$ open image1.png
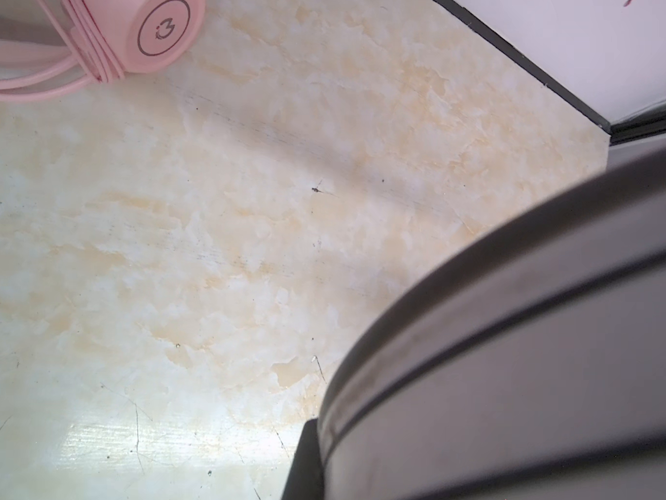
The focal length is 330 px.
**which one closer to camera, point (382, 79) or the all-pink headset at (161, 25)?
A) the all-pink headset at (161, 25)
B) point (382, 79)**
A)

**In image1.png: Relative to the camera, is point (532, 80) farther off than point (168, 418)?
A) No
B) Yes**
B)

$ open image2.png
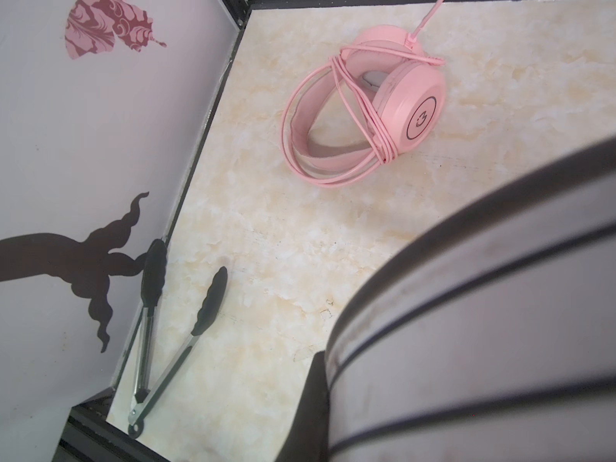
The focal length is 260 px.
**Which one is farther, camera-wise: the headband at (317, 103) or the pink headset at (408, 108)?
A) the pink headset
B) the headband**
B)

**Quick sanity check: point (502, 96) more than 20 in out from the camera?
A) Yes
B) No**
B)

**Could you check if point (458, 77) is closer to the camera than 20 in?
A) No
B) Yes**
B)

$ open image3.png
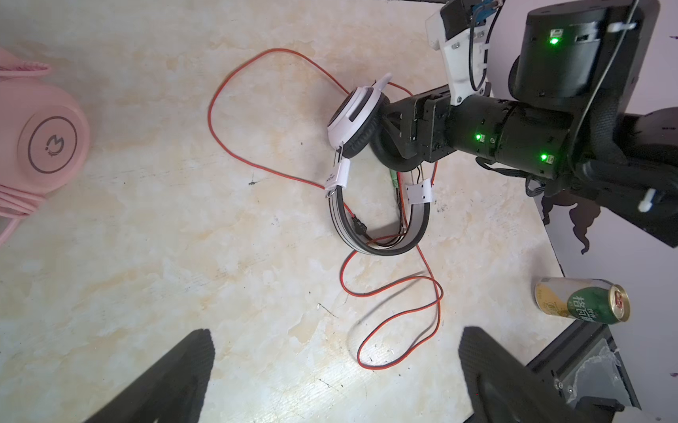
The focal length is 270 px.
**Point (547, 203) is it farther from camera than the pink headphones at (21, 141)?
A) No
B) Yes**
B)

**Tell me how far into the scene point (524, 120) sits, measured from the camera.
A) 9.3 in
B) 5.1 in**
A)

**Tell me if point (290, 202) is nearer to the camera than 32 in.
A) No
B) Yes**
B)

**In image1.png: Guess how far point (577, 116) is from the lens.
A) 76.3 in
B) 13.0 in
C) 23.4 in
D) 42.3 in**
C)

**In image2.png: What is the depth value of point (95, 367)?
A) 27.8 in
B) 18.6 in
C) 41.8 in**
B)

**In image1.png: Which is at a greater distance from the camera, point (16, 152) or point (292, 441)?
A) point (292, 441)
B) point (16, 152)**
A)

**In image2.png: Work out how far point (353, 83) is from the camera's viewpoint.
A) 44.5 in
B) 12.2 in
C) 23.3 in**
B)

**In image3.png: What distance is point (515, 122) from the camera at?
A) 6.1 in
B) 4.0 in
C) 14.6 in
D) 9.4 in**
D)

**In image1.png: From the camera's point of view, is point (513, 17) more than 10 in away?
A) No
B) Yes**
B)

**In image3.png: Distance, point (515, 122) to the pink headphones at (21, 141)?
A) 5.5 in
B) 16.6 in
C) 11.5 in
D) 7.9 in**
B)

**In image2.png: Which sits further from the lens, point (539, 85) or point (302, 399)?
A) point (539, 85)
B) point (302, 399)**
A)

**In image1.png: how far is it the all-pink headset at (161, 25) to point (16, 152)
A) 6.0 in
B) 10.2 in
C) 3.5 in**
A)

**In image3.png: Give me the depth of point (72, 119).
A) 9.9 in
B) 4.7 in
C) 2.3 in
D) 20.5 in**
A)

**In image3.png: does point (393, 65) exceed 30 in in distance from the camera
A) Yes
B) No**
B)

